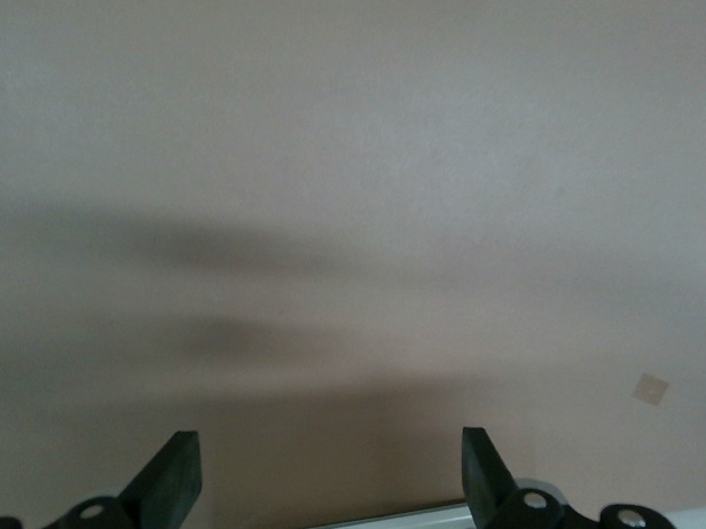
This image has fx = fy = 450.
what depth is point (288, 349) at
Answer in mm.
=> 342
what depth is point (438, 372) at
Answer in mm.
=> 357
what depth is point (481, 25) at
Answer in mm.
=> 320
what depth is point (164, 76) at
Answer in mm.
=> 304
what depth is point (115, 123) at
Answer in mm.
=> 306
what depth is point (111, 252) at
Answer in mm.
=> 319
